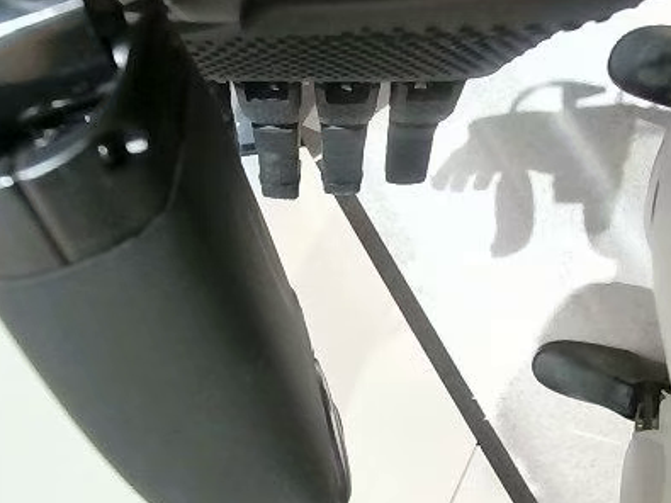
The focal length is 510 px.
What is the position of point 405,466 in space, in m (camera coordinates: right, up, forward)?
(0.075, -0.236, 0.555)

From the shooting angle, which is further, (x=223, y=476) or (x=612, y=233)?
(x=612, y=233)

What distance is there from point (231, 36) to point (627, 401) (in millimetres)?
699

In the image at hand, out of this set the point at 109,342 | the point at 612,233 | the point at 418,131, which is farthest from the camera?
the point at 612,233

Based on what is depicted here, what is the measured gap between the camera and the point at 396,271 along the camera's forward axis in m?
0.739

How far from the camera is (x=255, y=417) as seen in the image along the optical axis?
0.234 feet

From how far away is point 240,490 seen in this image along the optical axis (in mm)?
78

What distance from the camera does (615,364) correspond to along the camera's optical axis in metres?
0.639

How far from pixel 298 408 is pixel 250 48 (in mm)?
52

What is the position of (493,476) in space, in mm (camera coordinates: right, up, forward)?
(216, -311, 705)

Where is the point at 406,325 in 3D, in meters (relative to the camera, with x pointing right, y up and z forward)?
(0.102, -0.108, 0.746)

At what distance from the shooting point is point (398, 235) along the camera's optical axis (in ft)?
2.413

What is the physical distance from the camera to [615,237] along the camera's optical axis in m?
0.632

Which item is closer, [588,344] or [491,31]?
[491,31]

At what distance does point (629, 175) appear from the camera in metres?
0.619

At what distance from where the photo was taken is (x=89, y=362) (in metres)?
0.060

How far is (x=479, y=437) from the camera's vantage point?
0.720m

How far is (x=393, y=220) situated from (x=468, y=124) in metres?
0.156

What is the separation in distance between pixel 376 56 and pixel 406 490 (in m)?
0.547

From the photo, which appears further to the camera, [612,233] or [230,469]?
[612,233]

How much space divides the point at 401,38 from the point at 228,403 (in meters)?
0.054

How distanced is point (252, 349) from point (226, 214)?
1.9cm

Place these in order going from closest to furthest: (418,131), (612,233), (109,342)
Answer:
1. (109,342)
2. (418,131)
3. (612,233)
